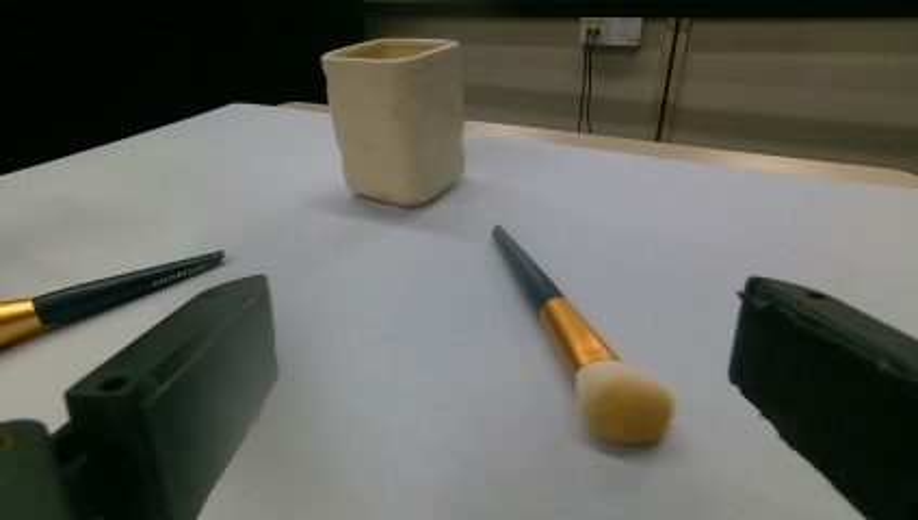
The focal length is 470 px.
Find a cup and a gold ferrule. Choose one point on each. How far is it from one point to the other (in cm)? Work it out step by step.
Cup: pixel (392, 76), depth ≈ 30.3 cm
Gold ferrule: pixel (581, 347), depth ≈ 20.5 cm
Offset across the image ≈ 18.3 cm
Depth offset = 30.3 - 20.5 = 9.8 cm
Distance = √(offset across the image² + depth offset²) = √(18.3² + 9.8²) = 20.8 cm
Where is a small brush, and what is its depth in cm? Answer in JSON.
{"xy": [626, 401], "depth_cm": 17.4}
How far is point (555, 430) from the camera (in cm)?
18.8
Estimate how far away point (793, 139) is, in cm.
128.6
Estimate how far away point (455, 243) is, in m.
0.315
